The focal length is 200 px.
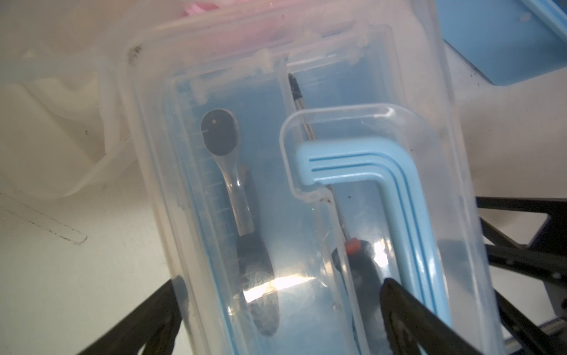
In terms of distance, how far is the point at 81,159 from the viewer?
0.192 metres

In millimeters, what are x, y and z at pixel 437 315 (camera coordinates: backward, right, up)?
(-96, 75, -63)

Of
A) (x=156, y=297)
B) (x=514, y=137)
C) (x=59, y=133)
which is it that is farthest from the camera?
(x=514, y=137)

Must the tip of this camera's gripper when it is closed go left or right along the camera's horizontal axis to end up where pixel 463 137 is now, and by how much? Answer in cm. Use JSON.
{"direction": "right", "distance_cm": 19.9}

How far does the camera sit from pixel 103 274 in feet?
0.650

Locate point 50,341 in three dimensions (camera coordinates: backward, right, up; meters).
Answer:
(-0.197, -0.231, -0.154)

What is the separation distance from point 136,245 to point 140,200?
43mm

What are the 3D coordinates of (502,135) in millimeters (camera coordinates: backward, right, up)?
(-221, 246, 42)

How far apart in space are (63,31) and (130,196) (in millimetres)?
156

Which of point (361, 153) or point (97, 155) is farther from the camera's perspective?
point (97, 155)

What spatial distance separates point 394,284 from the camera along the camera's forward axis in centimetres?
8.7

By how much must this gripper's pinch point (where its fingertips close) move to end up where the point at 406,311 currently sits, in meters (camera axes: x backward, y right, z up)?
(0.020, 0.047, 0.002)

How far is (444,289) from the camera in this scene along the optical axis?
3.74 inches

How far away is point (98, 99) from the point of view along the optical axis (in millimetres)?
190

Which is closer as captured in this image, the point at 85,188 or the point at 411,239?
the point at 411,239

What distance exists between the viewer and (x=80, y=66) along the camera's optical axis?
0.614 feet

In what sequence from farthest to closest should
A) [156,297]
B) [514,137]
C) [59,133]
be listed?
[514,137]
[59,133]
[156,297]

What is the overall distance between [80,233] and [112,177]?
0.061 meters

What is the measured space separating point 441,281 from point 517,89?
0.265m

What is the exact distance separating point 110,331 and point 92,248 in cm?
19.1

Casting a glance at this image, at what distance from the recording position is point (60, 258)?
195mm

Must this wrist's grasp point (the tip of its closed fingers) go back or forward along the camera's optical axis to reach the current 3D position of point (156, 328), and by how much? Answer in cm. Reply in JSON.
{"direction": "back", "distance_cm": 2.0}

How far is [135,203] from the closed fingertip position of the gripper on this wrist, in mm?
181

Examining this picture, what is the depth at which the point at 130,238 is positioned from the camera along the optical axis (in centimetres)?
19.9

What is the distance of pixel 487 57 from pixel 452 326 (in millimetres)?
230

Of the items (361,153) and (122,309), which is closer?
(361,153)

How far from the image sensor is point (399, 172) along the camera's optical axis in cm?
8.4
